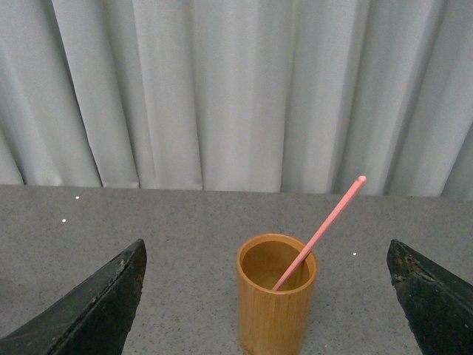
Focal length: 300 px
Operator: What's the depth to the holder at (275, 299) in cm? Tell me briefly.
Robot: Depth: 27.3 cm.
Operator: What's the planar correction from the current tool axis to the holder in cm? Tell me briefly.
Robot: Jog 2.8 cm right and 16.3 cm down.
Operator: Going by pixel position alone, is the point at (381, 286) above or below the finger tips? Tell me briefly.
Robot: The point at (381, 286) appears below the finger tips in the frame.
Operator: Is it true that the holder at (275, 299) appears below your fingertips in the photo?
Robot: Yes.
